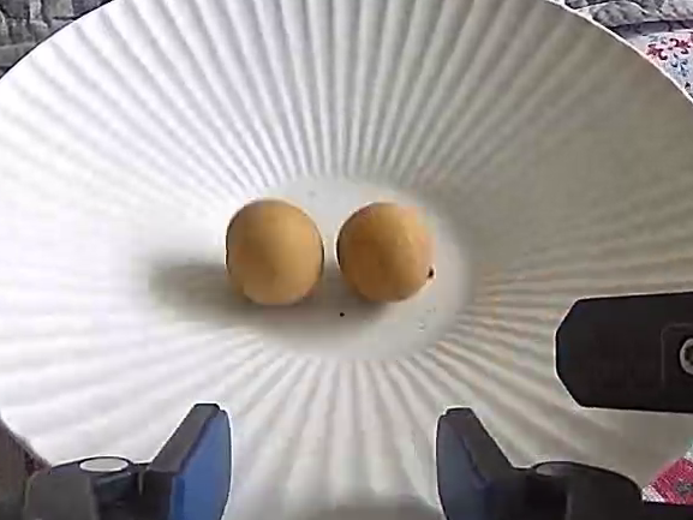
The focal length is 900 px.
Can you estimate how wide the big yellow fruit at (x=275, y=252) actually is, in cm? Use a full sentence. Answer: The physical width of the big yellow fruit at (x=275, y=252) comes out to 2.5cm.
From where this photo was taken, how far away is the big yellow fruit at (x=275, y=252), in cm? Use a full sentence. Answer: The distance between the lens and the big yellow fruit at (x=275, y=252) is 22.2cm.
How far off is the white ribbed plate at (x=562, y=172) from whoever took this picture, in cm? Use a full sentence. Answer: From where the picture was taken, the white ribbed plate at (x=562, y=172) is about 25.4cm away.
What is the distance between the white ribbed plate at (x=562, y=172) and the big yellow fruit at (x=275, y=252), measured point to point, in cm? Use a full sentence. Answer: Taking depth into account, the white ribbed plate at (x=562, y=172) and the big yellow fruit at (x=275, y=252) are 8.9cm apart.
